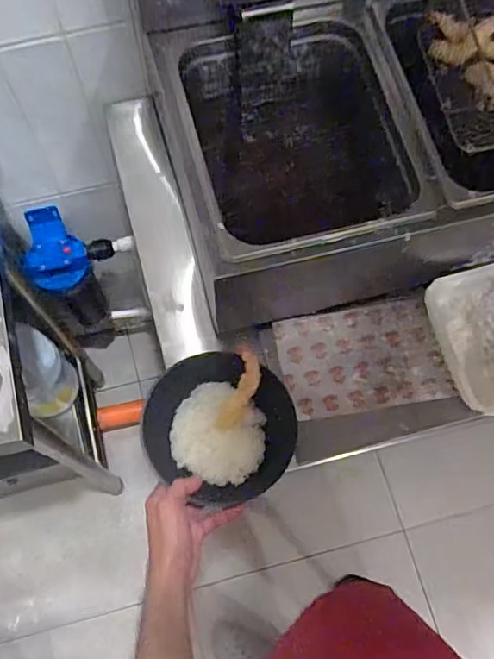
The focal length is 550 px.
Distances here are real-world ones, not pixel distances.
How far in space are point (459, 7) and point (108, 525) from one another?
1.502 metres

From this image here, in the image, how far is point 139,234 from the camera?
1147 mm

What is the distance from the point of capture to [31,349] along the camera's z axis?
116.3cm

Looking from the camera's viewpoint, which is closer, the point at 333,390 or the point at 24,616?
the point at 333,390

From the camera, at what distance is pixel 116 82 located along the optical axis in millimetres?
961

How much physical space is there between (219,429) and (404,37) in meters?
0.573

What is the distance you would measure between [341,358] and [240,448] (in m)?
0.214

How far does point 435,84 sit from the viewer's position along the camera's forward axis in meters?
0.790

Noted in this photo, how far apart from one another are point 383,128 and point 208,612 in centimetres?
133.1

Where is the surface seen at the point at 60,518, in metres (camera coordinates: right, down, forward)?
(-0.567, 0.589, 1.599)

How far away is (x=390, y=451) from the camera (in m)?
1.494

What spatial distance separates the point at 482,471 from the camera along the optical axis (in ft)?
4.426

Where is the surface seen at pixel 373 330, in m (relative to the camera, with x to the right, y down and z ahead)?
(0.182, 0.012, 0.803)

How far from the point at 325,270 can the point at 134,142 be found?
1.531 ft

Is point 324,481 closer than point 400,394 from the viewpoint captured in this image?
No

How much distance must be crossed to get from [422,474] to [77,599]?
3.549 ft

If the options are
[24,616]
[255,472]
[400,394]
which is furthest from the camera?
[24,616]

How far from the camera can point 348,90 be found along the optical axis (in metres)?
0.803

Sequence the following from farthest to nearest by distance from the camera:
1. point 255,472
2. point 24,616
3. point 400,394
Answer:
point 24,616, point 400,394, point 255,472

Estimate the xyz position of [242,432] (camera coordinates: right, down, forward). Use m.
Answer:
(-0.005, 0.135, 0.675)

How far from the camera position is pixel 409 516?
1.493m

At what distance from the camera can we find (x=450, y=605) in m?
1.461

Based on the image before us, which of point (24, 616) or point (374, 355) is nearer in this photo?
point (374, 355)
